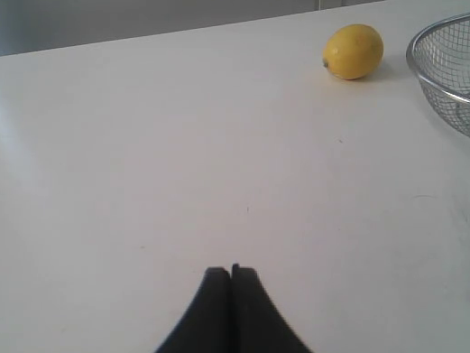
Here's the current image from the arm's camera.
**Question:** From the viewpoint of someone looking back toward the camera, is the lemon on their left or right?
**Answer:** left

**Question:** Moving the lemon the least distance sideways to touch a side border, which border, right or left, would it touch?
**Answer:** right

